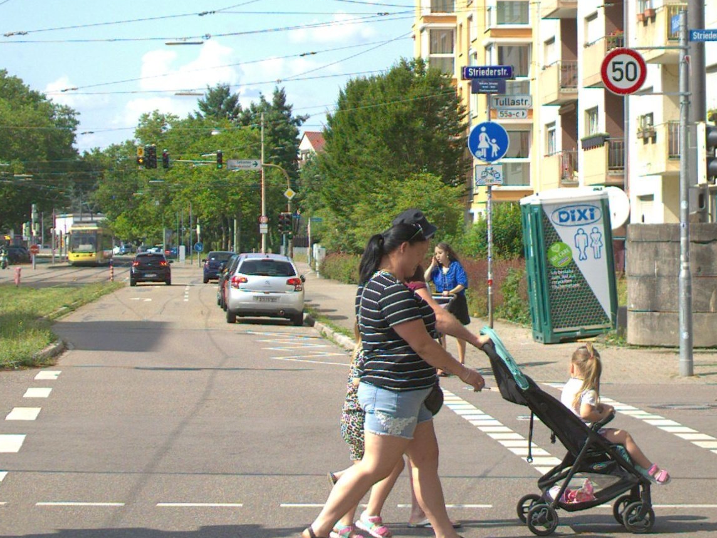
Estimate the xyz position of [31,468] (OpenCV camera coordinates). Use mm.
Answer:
(-2222, 1342, 14572)

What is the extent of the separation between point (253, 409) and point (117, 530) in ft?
30.6

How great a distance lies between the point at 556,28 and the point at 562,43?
0.80 metres

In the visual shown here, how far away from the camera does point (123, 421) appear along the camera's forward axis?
1857 cm

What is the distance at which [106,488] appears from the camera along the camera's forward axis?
13.2 m

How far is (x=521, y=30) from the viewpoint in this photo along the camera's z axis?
7506 cm

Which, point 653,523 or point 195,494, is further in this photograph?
point 195,494

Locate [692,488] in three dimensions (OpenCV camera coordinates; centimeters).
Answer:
(211, 138, 1356)

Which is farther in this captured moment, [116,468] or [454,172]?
[454,172]

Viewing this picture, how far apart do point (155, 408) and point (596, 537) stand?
381 inches

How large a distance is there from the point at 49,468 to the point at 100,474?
1.62 feet

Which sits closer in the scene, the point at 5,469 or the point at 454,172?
the point at 5,469

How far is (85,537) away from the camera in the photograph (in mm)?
11118

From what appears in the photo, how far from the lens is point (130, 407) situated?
66.7 feet

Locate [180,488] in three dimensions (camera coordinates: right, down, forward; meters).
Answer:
(-1.12, 1.36, 13.44)

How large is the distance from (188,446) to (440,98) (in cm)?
6429

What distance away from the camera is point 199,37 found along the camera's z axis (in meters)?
78.5

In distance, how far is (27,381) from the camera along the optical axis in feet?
78.5

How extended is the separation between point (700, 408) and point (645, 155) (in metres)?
38.0

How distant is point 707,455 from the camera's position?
52.3 feet

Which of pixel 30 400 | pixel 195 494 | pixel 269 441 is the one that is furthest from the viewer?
pixel 30 400

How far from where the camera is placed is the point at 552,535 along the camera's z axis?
1109cm

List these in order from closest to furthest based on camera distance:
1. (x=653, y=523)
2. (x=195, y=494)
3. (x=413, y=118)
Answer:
(x=653, y=523) < (x=195, y=494) < (x=413, y=118)
